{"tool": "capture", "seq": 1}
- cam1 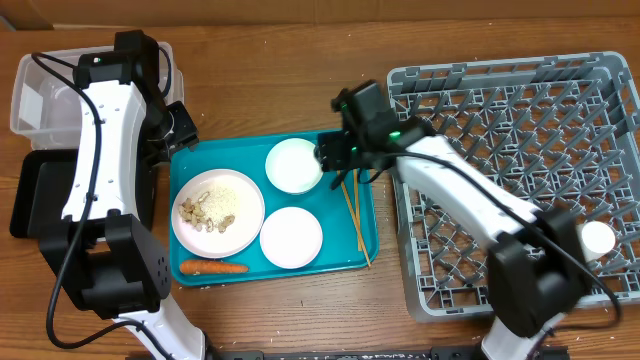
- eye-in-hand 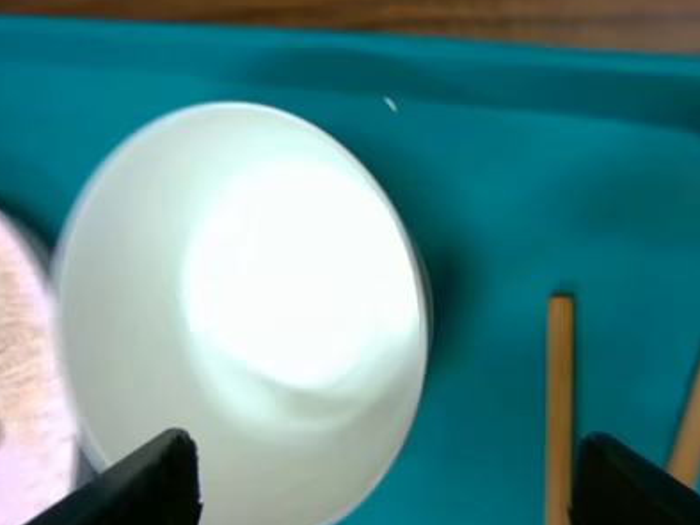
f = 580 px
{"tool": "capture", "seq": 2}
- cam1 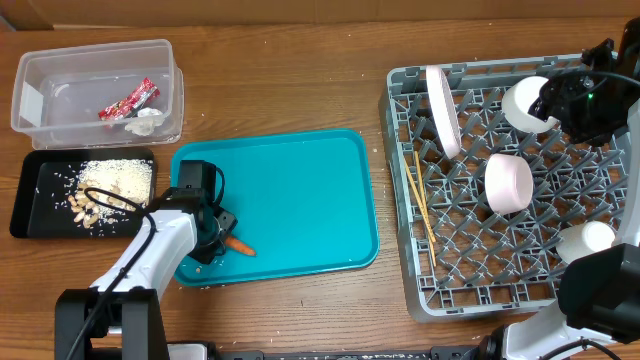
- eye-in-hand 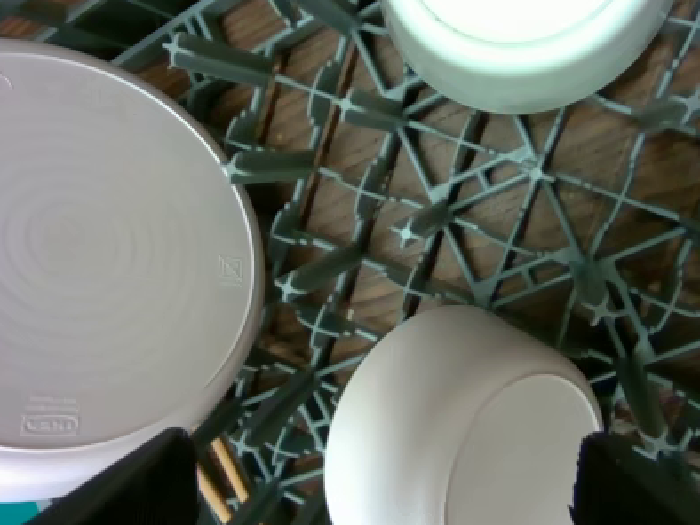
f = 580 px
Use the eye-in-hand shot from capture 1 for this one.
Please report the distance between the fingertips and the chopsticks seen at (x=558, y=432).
Close to 93 millimetres.
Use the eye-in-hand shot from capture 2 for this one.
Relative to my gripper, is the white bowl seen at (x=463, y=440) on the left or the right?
Right.
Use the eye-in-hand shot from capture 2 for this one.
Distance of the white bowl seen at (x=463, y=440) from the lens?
I'd estimate 191 millimetres.
